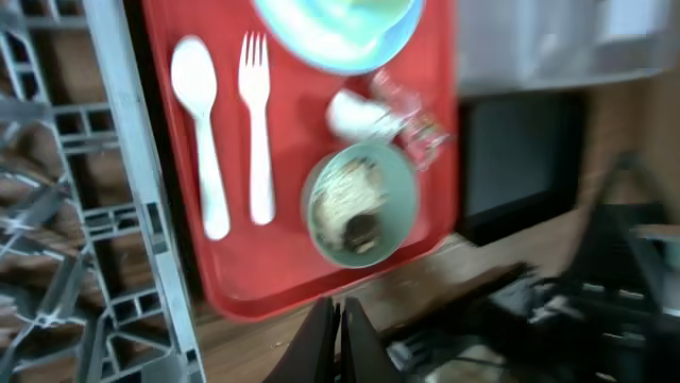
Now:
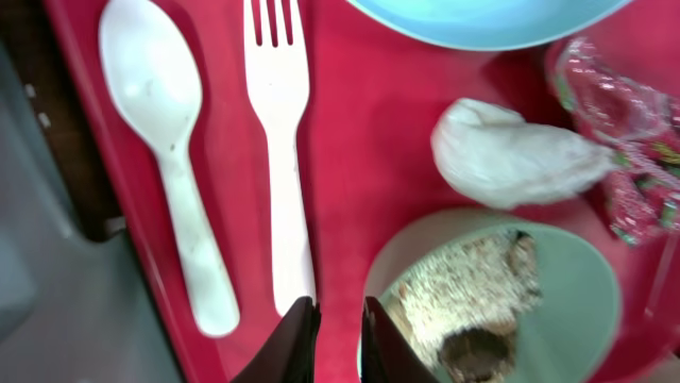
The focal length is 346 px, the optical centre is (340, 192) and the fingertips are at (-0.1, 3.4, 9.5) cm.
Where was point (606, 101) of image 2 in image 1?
[395, 99]
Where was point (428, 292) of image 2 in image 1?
[333, 198]
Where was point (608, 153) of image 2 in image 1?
[399, 120]
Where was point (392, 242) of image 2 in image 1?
[311, 173]
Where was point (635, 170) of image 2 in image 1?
[411, 133]
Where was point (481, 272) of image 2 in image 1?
[357, 185]
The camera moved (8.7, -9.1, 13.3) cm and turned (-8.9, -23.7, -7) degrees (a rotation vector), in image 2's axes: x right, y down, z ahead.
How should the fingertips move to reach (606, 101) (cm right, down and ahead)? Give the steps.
In image 1: (395, 99)
Lens distortion: small
Corrected for the turn = (395, 99) rotated by (8.9, 23.7, 7) degrees = (591, 33)
Disparity in y = 33 - 101 = -68 px
Pixels from centre = 33 - 192 = -159 px
Depth = (focal length · move down - pixels from centre · move ahead) / disparity = (346 · (-9.1) - (-159) · 13.3) / (-68) = (-3148.6 - (-2114.7)) / (-68) = -1033.9 / (-68) = 15.2 cm
Right of the camera ≈ 11.8 cm
Down from the camera ≈ -4.1 cm
From the fingertips = (right, down, depth) - fingertips = (11.8, -4.1, 15.2) - (-0.1, 3.4, 9.5) = (11.9, -7.5, 5.7) cm
If I closed now, would that point be between the fingertips? no
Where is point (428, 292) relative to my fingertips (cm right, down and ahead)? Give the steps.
In image 1: (333, 198)
Lens distortion: small
Corrected for the turn = (333, 198) rotated by (8.9, 23.7, 7) degrees = (487, 150)
Disparity in y = 150 - 292 = -142 px
Pixels from centre = 150 - 192 = -42 px
Depth = (focal length · move down - pixels from centre · move ahead) / disparity = (346 · (-9.1) - (-42) · 13.3) / (-142) = (-3148.6 - (-558.6)) / (-142) = -2590 / (-142) = 18.2 cm
Right of the camera = (x - centre x) · depth / focal length = (428 - 340) · 18.2 / 346 = 4.6 cm
Down from the camera = (y - centre y) · depth / focal length = (292 - 192) · 18.2 / 346 = 5.3 cm
From the fingertips = (right, down, depth) - fingertips = (4.6, 5.3, 18.2) - (-0.1, 3.4, 9.5) = (4.7, 1.9, 8.7) cm
If I closed now, would that point be between the fingertips? no
